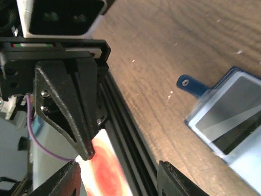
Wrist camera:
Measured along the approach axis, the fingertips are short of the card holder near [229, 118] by 4.6 inches.
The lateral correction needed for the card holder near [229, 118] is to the right.
